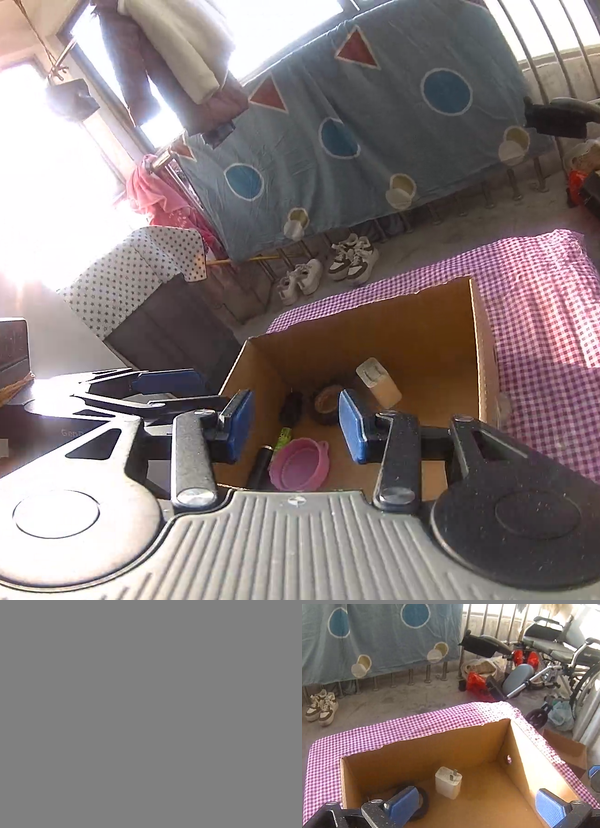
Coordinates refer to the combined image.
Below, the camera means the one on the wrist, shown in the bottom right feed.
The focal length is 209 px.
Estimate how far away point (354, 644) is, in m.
1.041
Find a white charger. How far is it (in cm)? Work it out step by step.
Position in the image: (448, 782)
Endpoints: (435, 779), (460, 786)
Span in the image = sqrt((460 - 435)**2 + (786 - 779)**2) = 26 px
True span ~ 4.3 cm
Distance from the camera = focal length * true span / span in the image = 209 * 4.3 / 26 = 34.6 cm
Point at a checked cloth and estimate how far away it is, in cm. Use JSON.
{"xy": [324, 758], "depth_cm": 36.1}
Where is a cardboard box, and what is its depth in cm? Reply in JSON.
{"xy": [432, 769], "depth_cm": 35.5}
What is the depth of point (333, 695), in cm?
111.7
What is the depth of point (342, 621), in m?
0.899
